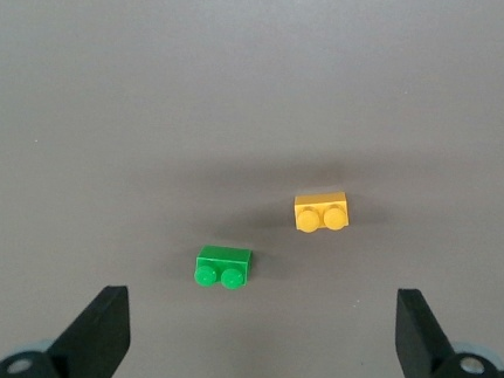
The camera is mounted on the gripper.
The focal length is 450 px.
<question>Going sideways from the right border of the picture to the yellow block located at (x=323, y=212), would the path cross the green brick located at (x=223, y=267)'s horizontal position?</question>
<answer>No</answer>
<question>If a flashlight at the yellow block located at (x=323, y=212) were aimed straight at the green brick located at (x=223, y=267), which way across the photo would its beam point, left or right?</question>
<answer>Left</answer>
